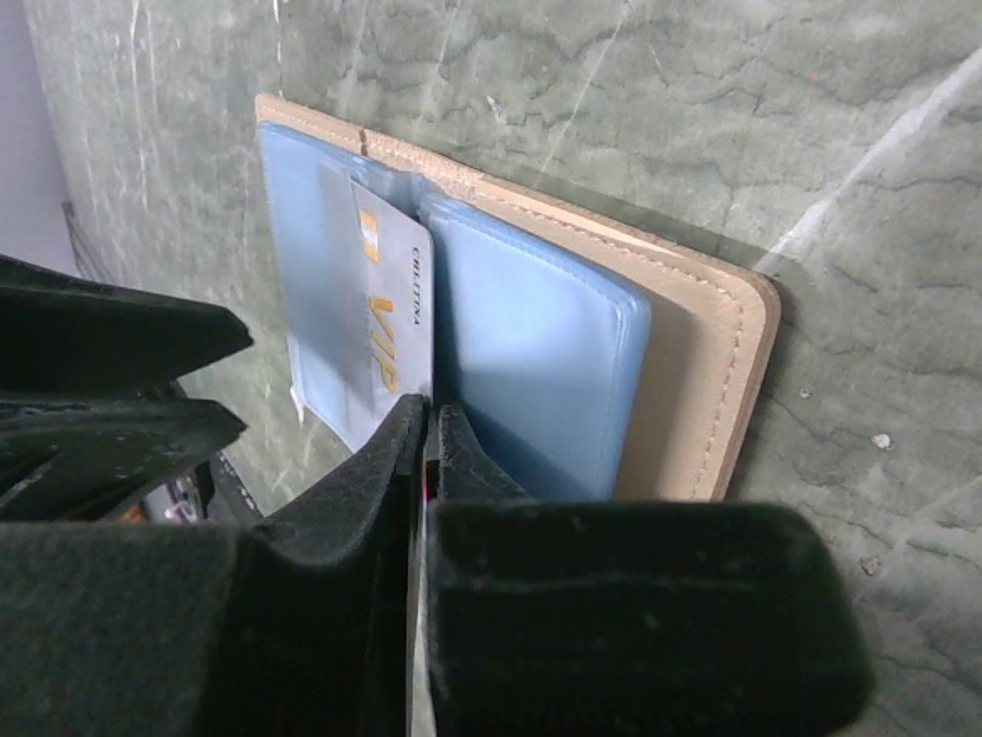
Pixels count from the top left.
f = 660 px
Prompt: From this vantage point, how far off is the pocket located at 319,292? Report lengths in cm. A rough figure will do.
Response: 19 cm.

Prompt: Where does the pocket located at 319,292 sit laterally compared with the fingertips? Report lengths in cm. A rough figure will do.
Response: Left by 4 cm.

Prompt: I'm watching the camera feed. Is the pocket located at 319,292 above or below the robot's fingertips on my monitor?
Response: Above.

